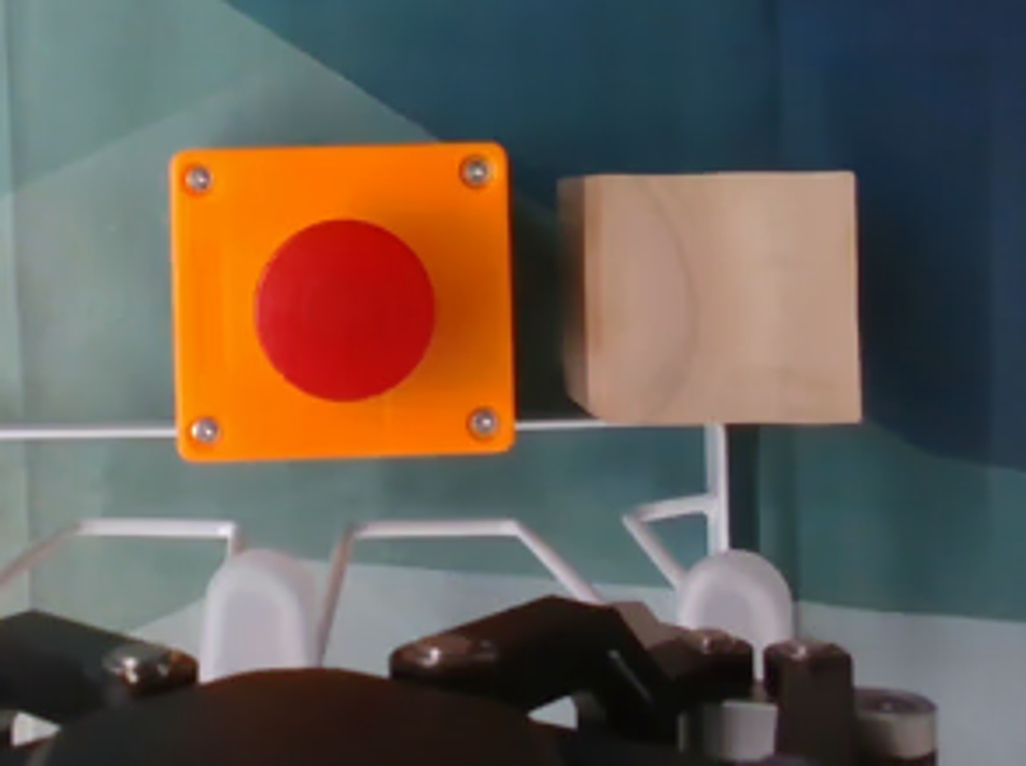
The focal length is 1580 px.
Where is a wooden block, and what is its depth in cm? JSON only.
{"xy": [702, 295], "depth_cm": 37.4}
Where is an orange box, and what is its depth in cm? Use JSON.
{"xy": [341, 306], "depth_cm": 34.2}
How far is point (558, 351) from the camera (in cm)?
43.1
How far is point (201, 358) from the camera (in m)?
0.362
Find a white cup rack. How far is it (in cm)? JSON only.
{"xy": [96, 526], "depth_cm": 42.4}
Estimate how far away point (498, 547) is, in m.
0.430
